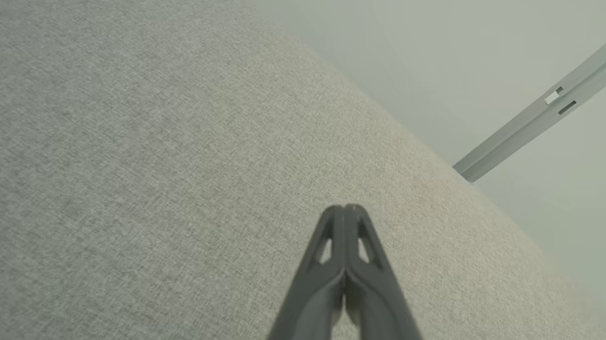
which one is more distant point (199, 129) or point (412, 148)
Point (412, 148).
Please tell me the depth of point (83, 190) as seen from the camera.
156 mm.
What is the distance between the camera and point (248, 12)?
356 mm.
